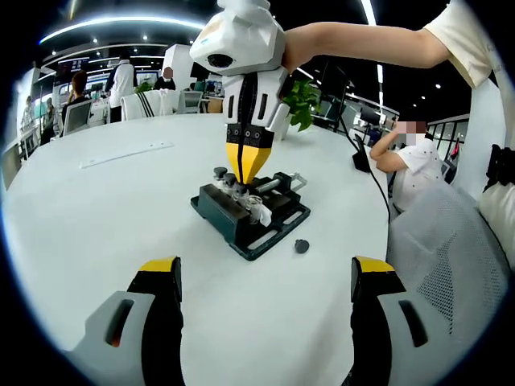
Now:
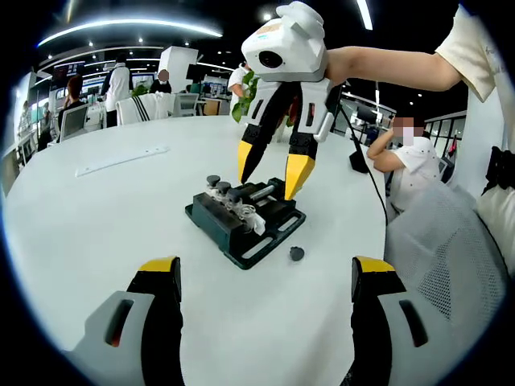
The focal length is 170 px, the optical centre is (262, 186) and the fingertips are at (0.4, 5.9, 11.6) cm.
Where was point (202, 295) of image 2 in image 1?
[206, 287]
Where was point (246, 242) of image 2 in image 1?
[252, 233]
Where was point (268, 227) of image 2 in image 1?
[273, 219]
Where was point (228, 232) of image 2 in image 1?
[235, 222]
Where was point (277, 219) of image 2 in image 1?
[282, 212]
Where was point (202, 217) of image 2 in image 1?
[208, 208]
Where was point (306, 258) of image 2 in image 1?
[310, 251]
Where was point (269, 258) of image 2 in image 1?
[275, 250]
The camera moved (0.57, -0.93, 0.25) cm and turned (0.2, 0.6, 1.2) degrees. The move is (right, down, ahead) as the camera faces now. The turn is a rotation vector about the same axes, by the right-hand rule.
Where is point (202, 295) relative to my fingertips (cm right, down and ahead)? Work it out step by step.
Match in image 1: (206, 287)
Lens distortion: too large to triangulate
Estimated depth ~ 13.7 cm
Right of the camera ~ -6.1 cm
Down from the camera ~ 11.0 cm
Offset = (right, down, depth) - fingertips = (-6.1, 11.0, 13.7) - (0.4, 5.9, 11.6) = (-6.5, 5.1, 2.1) cm
Would closing now pinch that exact spot? no
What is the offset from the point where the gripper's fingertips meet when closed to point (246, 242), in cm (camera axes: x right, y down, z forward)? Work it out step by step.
Match in image 1: (252, 233)
Lens distortion: small
Corrected for the turn = (252, 233) rotated by (-0.2, -0.6, -1.2) degrees = (251, 234)
Disparity in y = 234 - 242 = -8 px, too small to triangulate
Estimated depth ~ 20.2 cm
Right of the camera ~ -2.0 cm
Down from the camera ~ 7.0 cm
Offset = (right, down, depth) - fingertips = (-2.0, 7.0, 20.2) - (0.4, 5.9, 11.6) = (-2.4, 1.1, 8.6) cm
Would closing now pinch that exact spot? no
